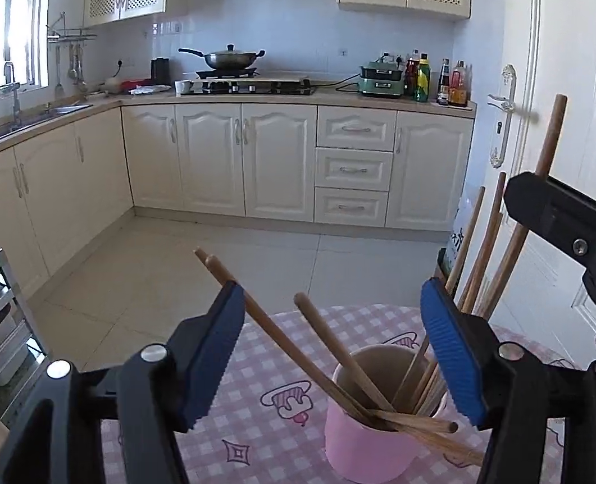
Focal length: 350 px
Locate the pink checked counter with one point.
[252, 468]
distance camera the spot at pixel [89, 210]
1675 mm
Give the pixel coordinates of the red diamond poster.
I can't answer that: there isn't a red diamond poster in the photo.
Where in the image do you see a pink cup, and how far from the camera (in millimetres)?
[370, 440], 192 mm
